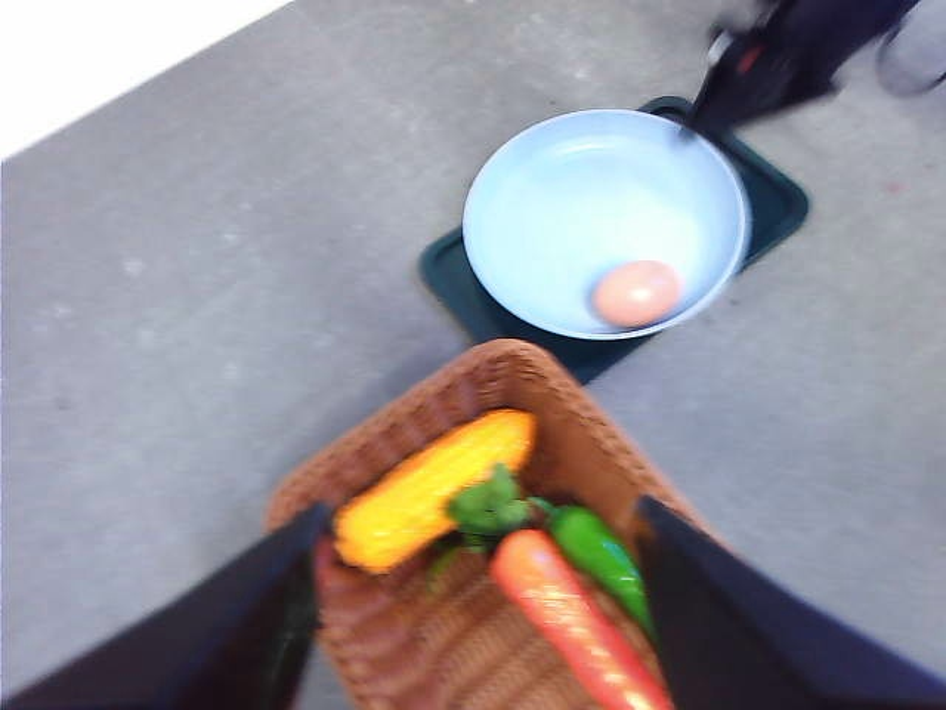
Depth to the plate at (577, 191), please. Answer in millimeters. Around 545 millimeters.
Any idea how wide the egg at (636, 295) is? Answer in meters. Around 0.065 meters.
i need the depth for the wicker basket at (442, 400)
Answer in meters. Around 0.418 meters.
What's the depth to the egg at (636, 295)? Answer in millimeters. Around 471 millimeters.
